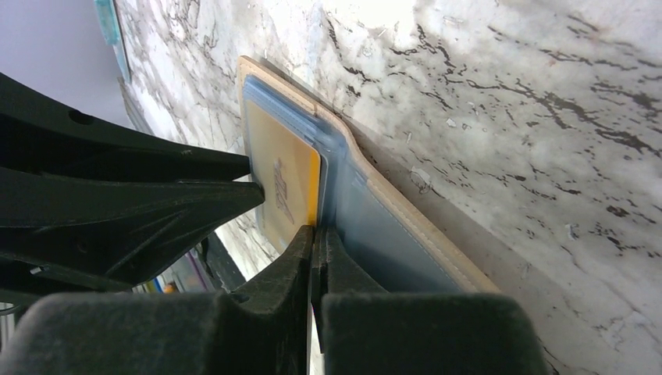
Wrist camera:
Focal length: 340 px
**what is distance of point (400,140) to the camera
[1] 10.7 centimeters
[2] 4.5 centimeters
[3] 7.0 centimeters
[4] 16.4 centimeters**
[1] 10.7 centimeters

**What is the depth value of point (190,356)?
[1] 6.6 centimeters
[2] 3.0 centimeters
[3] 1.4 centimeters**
[2] 3.0 centimeters

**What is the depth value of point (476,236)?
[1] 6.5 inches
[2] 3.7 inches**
[2] 3.7 inches

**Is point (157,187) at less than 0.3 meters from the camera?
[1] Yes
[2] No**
[1] Yes

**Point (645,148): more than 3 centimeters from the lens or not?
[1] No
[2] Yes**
[2] Yes

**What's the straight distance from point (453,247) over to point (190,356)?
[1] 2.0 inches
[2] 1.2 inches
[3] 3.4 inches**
[3] 3.4 inches

